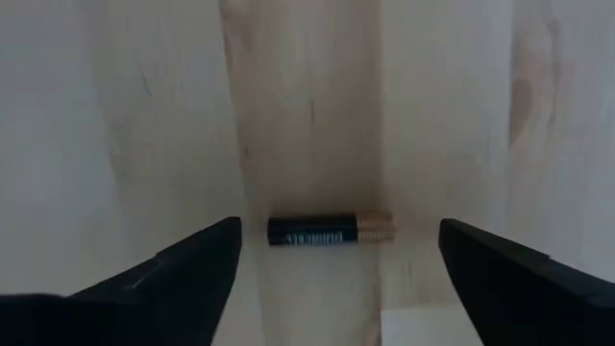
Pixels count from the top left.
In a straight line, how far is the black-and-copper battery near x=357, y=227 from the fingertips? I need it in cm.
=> 0.6 cm
